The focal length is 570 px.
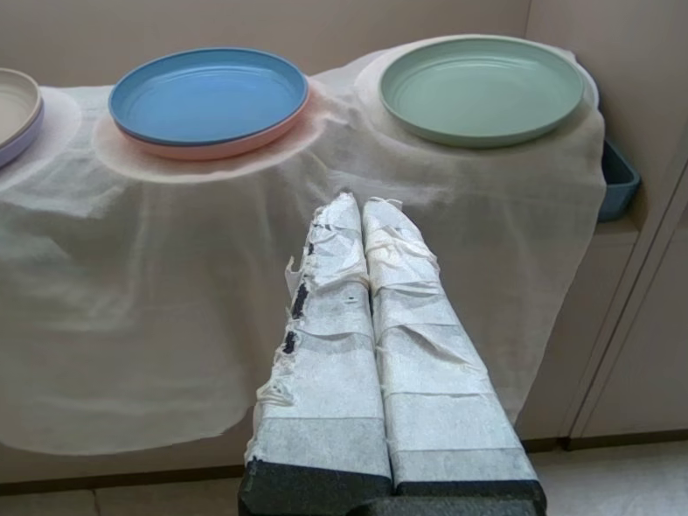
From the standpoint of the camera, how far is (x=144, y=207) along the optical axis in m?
0.492

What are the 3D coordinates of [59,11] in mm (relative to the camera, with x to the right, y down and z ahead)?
(-369, -319, 709)

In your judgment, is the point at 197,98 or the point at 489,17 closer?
the point at 197,98

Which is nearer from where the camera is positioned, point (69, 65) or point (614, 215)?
point (614, 215)

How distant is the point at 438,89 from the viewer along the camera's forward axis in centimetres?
61.0

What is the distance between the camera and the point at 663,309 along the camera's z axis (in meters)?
0.620

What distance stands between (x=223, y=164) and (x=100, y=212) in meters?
0.117

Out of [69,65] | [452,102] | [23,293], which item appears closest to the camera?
[23,293]

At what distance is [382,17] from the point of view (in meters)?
0.756

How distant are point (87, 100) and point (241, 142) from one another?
236 millimetres

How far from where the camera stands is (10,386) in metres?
0.490

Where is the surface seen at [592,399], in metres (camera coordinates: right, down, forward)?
(0.308, 0.176, 0.725)

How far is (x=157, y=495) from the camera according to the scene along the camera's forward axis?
2.521 ft

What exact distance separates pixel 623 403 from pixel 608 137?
0.350 m

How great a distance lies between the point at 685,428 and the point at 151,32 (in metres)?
0.894

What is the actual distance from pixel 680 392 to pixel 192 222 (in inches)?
24.95

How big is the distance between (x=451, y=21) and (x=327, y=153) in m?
0.357

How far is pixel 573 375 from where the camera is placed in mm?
688

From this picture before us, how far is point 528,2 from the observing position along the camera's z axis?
764 millimetres

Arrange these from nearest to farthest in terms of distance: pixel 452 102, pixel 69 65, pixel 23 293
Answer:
pixel 23 293 → pixel 452 102 → pixel 69 65

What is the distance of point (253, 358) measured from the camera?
54.6cm

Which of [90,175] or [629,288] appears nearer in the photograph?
[90,175]

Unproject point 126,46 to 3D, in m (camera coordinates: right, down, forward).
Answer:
(-0.294, -0.285, 0.747)
